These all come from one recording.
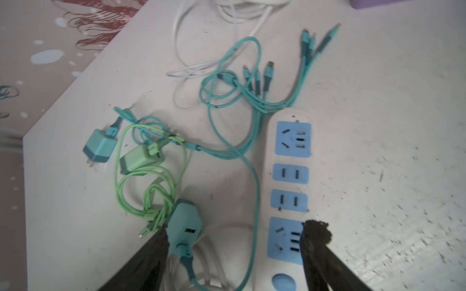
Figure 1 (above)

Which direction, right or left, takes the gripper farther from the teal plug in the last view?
right
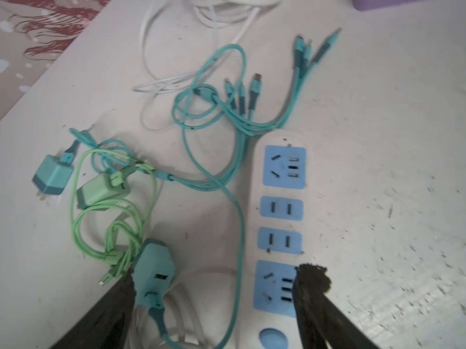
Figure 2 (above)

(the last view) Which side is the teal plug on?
left
